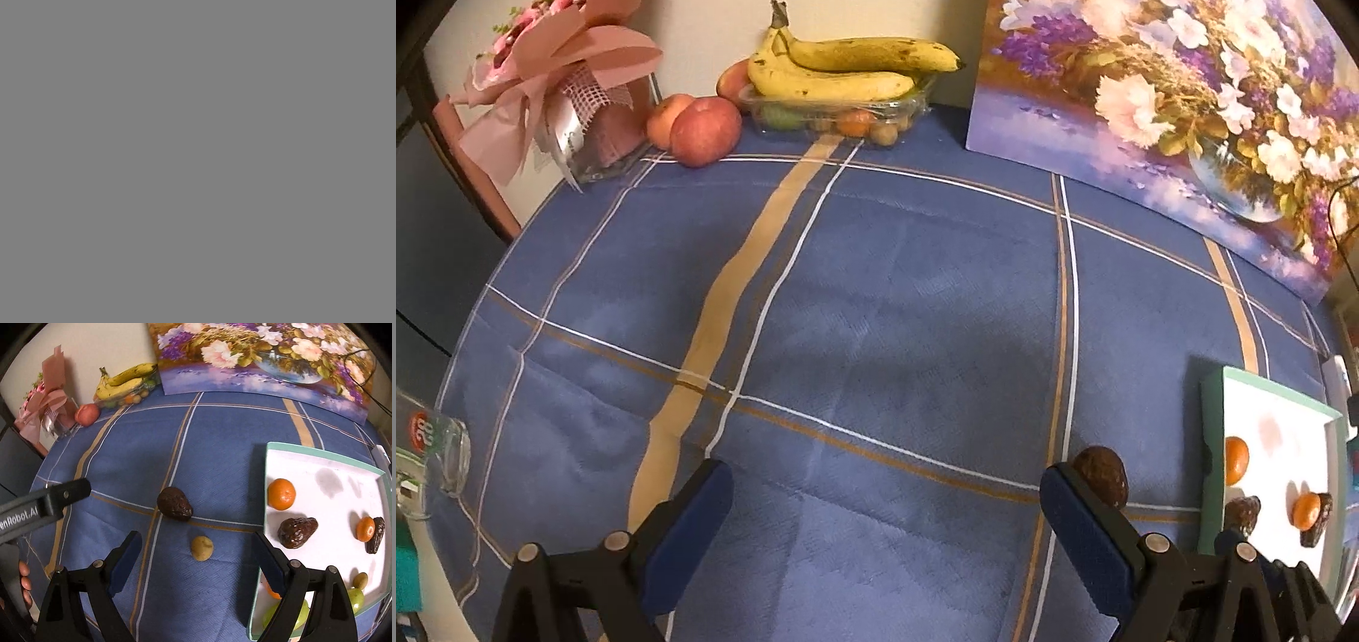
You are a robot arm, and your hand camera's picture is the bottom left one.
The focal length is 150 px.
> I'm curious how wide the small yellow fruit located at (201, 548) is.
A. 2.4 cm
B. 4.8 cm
A.
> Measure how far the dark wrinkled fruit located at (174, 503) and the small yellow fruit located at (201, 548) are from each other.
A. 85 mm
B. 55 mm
B.
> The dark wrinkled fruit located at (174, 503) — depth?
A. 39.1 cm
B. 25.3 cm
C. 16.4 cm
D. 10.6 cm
C.
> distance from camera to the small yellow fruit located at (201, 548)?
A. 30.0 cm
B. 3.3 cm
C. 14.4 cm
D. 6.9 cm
C.
